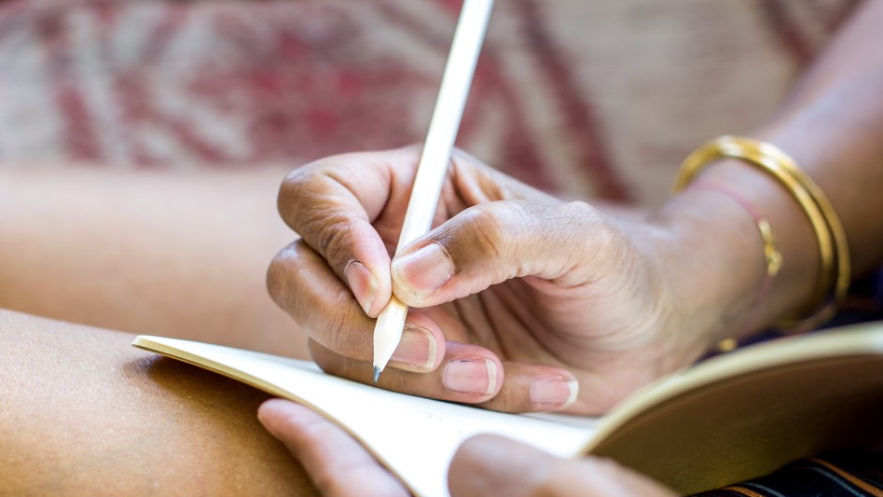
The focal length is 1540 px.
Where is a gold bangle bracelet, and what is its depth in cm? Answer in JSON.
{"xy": [806, 201], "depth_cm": 50.4}
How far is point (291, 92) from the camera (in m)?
0.69
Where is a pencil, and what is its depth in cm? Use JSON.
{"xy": [443, 129], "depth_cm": 42.9}
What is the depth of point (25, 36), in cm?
69.0
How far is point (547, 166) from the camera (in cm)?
68.2
